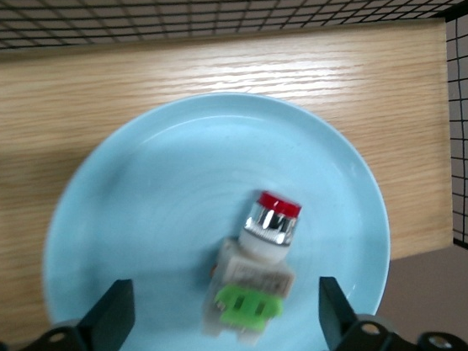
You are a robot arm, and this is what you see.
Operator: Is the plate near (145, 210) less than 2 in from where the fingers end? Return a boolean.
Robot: False
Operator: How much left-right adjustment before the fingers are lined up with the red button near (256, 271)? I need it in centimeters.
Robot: Right by 1.5 cm.
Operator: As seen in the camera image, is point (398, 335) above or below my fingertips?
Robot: Below.
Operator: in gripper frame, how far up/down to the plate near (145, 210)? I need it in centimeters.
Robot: Up by 3.4 cm.
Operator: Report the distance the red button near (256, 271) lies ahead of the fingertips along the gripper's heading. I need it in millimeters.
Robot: 15 mm.
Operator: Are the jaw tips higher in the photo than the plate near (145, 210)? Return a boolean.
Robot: False.
